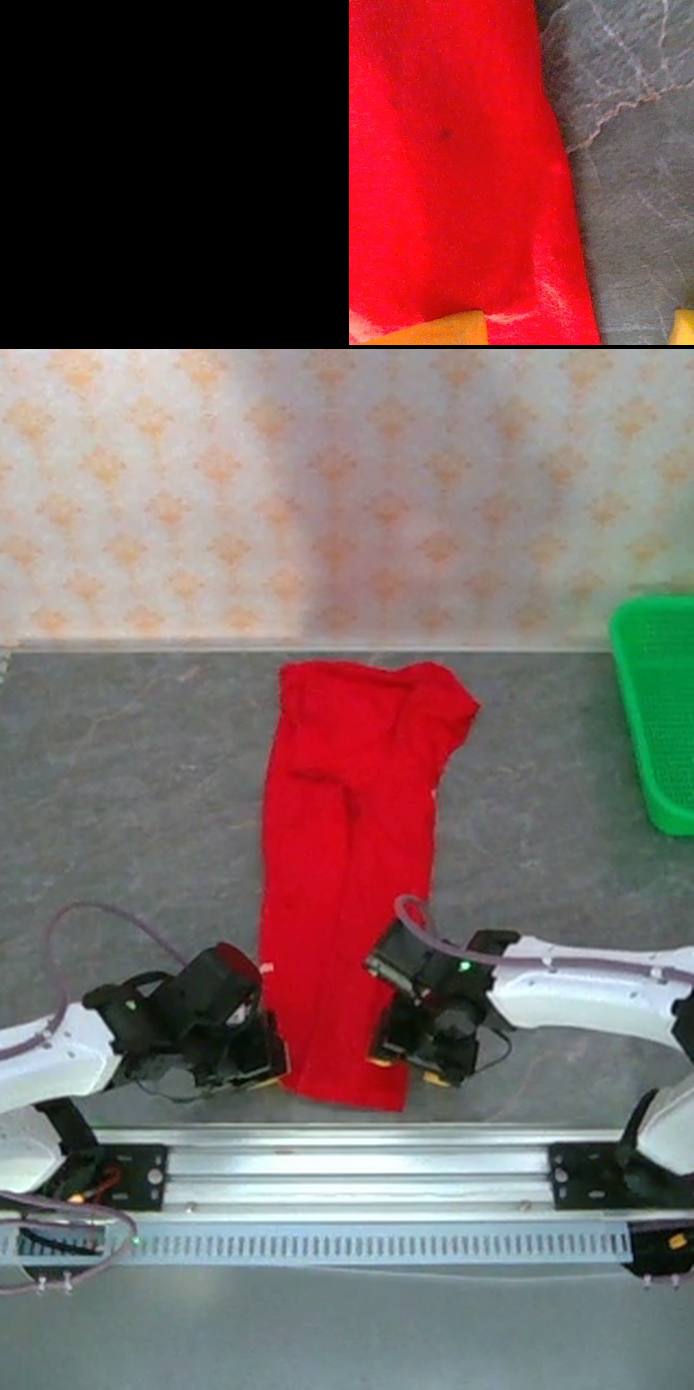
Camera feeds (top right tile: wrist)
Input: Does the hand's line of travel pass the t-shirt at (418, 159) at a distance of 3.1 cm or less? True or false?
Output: False
